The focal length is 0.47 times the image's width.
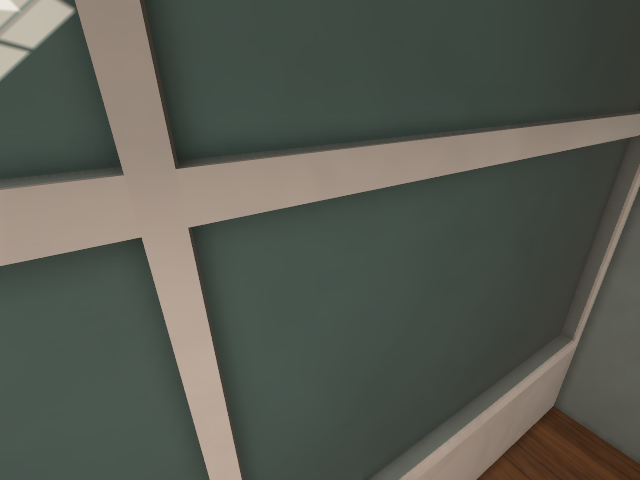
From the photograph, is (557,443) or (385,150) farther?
(557,443)

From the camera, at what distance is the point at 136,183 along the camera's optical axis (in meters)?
0.333

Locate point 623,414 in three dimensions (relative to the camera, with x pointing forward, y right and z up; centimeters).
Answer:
(173.4, 168.1, -96.7)

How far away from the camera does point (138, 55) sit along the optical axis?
0.299m

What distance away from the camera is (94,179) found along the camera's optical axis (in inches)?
12.31

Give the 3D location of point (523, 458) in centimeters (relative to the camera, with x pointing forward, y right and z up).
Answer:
(176.7, 114.9, -123.3)

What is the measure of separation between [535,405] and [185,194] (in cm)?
225.4

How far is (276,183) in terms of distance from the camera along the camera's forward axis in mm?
418

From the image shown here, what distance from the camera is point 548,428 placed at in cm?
192.2

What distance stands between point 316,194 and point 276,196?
0.063m

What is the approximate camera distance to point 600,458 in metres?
1.756

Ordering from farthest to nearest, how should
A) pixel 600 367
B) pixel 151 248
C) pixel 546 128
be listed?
pixel 600 367 → pixel 546 128 → pixel 151 248

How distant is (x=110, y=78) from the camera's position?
0.293m

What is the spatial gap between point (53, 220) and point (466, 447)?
5.671 feet

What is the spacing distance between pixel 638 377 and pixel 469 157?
1926 mm

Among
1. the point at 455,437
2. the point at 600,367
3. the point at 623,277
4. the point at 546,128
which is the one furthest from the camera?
the point at 600,367

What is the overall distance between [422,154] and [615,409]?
7.265ft

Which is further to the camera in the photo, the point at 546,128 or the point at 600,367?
the point at 600,367

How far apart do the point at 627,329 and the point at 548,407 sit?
2.370ft

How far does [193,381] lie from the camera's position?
0.453 metres

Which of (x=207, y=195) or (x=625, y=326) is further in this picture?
(x=625, y=326)

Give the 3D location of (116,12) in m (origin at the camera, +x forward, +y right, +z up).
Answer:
(0.281, -0.182, 0.204)

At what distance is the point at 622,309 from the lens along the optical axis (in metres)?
1.629
